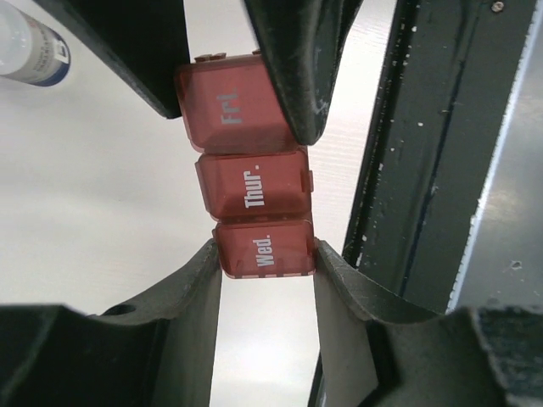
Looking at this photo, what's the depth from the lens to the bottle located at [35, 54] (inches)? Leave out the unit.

9.4

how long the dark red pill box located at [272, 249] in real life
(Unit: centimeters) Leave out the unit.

3.8

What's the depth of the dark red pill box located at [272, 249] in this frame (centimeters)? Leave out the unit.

13.2

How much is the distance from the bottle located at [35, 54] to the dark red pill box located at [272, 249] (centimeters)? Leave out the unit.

24.2

